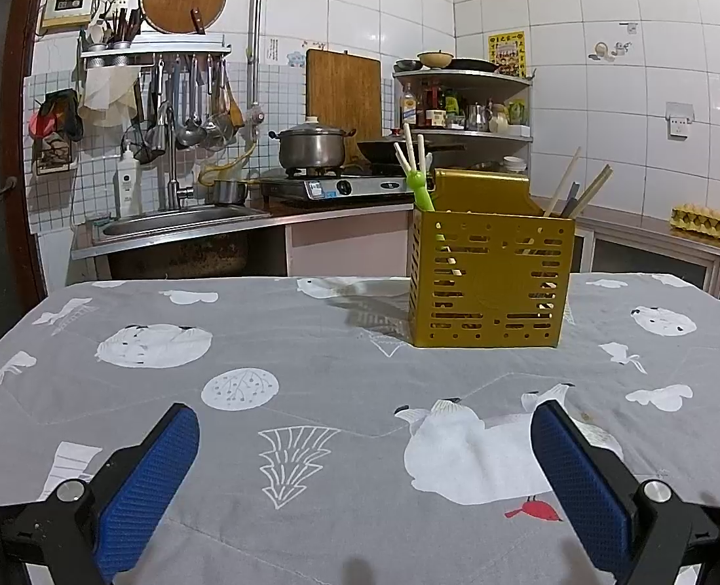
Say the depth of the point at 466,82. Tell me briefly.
It's about 190.2 cm away.
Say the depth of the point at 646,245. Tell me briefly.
It's about 112.9 cm away.
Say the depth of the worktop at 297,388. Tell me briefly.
It's about 31.0 cm away.
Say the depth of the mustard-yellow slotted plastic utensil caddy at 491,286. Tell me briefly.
It's about 36.3 cm away.
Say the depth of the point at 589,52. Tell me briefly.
It's about 153.8 cm away.
